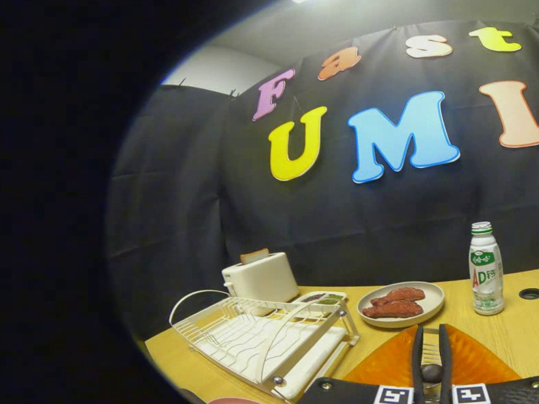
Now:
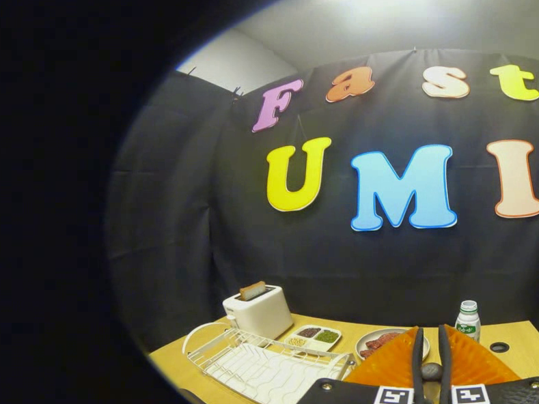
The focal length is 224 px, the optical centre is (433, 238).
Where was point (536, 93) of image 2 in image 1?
[517, 45]
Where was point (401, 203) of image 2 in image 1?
[400, 148]
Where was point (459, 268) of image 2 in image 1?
[471, 209]
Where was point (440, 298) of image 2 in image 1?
[454, 244]
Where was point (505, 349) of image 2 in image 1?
[538, 296]
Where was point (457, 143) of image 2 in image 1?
[449, 90]
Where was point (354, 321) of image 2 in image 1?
[363, 283]
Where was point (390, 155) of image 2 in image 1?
[384, 109]
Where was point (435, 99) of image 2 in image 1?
[421, 59]
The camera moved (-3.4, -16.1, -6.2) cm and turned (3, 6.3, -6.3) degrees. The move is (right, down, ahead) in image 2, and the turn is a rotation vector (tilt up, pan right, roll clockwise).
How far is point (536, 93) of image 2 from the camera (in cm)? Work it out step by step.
Same point in image 1: (517, 45)
Lens distortion: too large to triangulate
Depth by eye ≈ 63.8 cm
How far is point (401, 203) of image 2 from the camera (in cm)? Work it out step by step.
Same point in image 1: (400, 148)
Lens distortion: too large to triangulate
Depth by eye ≈ 69.0 cm
